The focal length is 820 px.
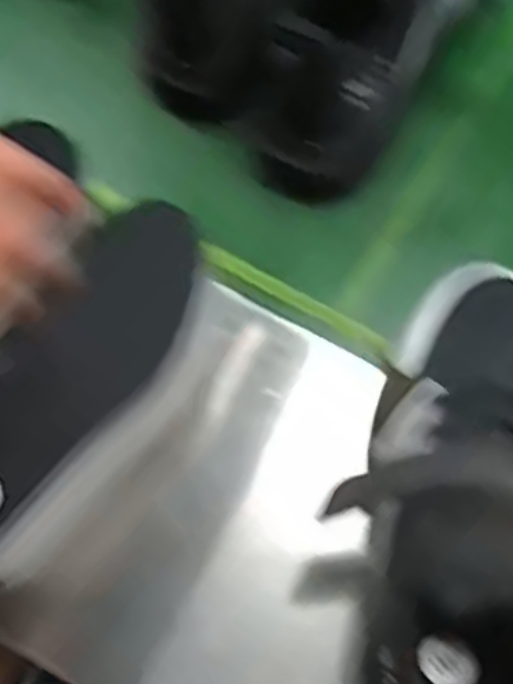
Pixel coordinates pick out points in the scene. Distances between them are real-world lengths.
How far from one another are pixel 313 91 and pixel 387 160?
0.07m

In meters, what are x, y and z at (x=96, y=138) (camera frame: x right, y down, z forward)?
(-0.143, -0.182, 0.805)

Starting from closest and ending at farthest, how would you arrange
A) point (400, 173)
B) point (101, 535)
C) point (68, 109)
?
point (101, 535) < point (400, 173) < point (68, 109)

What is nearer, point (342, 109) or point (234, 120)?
point (342, 109)

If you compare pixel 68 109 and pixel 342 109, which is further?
pixel 68 109

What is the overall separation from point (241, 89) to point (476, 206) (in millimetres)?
167

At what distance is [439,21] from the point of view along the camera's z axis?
53.1cm

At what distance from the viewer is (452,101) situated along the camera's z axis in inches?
21.19

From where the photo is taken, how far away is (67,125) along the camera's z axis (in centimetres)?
78.4

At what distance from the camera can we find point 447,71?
540 mm

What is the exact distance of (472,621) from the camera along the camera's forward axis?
36.1cm

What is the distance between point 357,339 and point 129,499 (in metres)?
0.16

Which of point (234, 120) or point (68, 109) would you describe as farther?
point (68, 109)

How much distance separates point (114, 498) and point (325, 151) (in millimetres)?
239

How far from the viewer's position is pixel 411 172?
541mm

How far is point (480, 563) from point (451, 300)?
0.479 ft

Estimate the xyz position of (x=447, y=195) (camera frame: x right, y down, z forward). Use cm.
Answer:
(12.5, -9.4, 54.2)

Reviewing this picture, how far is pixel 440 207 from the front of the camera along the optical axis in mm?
543

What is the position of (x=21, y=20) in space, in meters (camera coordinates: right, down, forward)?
(-0.180, -0.247, 0.708)

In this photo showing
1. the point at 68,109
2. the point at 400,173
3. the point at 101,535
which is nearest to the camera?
the point at 101,535

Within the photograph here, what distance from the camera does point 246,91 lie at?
1.782ft

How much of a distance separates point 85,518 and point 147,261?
0.474ft

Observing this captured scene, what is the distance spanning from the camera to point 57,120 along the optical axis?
2.551ft
